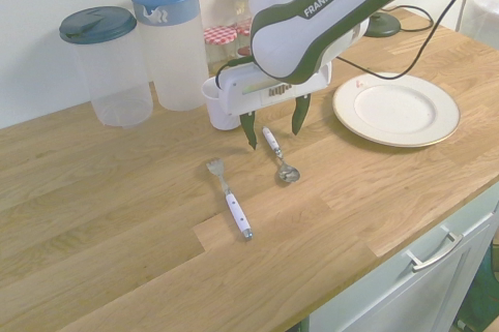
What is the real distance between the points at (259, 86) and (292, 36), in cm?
21.1
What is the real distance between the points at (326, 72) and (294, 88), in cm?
6.3
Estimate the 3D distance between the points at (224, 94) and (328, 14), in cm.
26.6
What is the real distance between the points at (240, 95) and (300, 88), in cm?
11.2
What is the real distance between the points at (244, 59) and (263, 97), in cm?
7.6
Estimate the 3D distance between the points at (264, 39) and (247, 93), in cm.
18.7
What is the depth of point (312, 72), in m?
0.478
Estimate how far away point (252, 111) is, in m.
0.681
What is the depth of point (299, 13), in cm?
43.9
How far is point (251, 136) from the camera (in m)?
0.717
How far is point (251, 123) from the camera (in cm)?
69.7
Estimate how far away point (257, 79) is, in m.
0.638
